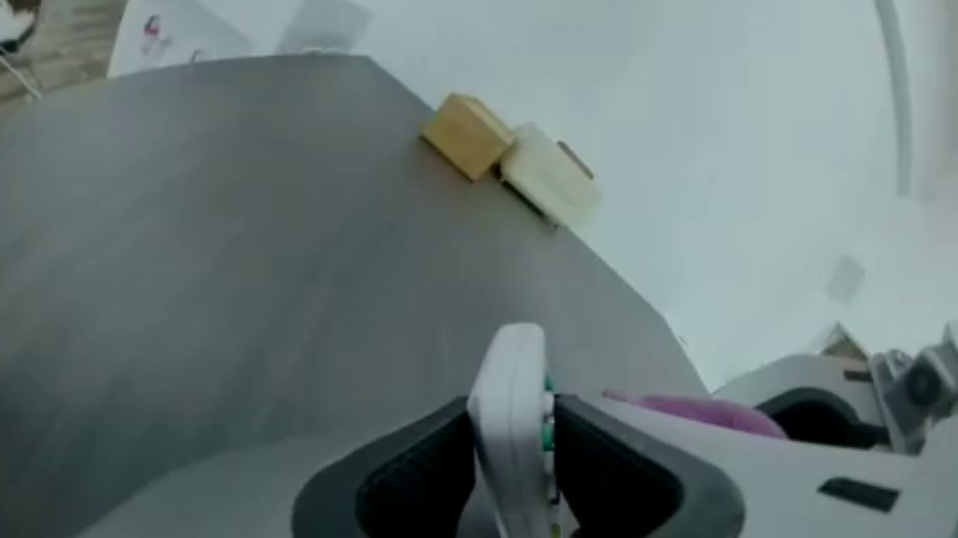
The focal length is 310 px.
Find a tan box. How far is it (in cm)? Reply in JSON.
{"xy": [468, 135], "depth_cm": 44.6}
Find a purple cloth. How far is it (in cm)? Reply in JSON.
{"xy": [715, 413], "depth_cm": 8.5}
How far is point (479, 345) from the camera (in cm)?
21.9
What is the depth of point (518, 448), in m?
0.08
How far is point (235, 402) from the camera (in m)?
0.09
